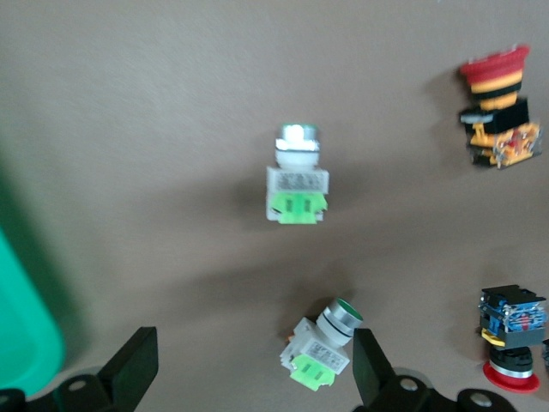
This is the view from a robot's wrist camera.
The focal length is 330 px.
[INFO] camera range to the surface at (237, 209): 23.6 cm
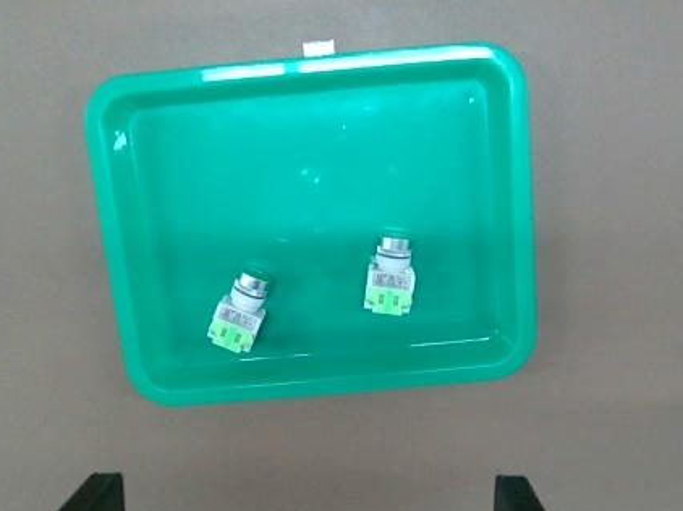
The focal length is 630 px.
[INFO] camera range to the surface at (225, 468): 56.0 cm
